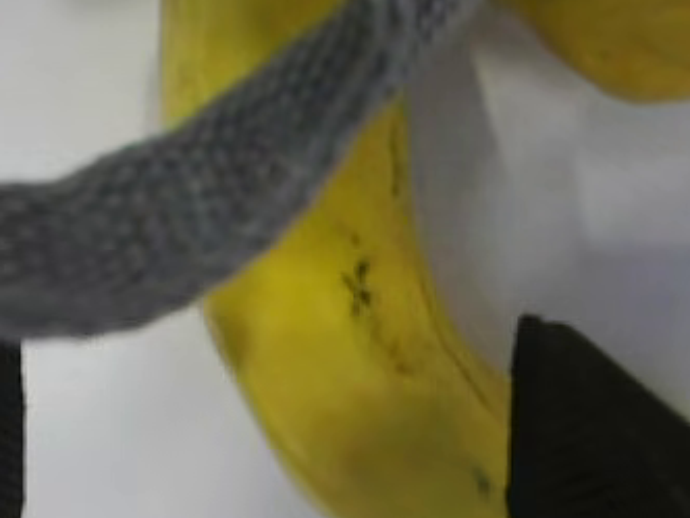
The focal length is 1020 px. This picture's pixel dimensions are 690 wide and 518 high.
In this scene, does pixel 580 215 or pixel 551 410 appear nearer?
pixel 551 410

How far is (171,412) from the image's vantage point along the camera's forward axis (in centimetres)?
18.3

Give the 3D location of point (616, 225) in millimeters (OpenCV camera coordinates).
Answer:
(49, -6, 190)

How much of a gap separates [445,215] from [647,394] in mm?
84

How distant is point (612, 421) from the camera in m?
0.097

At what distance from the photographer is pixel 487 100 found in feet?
0.588

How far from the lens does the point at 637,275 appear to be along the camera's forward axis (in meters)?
0.194

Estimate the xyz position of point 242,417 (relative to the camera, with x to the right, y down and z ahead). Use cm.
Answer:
(-1.9, 2.8, 18.6)

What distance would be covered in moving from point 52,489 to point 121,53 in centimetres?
7.9

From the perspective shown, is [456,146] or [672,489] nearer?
[672,489]

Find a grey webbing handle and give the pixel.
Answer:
(231, 177)

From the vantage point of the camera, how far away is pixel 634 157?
0.187m

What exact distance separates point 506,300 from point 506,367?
1.3cm

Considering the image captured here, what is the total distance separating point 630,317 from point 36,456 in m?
0.111

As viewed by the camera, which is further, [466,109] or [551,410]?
[466,109]

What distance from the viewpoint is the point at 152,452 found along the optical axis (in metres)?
0.184

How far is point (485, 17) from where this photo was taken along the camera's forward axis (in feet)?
0.576

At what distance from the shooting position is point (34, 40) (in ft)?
0.530
